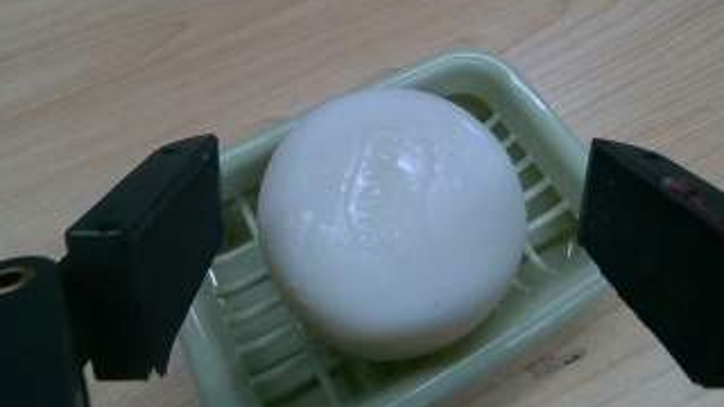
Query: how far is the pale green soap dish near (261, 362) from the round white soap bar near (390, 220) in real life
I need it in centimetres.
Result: 5.5 cm
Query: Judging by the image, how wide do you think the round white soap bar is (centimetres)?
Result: 6.2 cm
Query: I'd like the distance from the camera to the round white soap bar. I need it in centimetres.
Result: 11.1 cm
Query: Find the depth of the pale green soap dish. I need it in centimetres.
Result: 12.9 cm
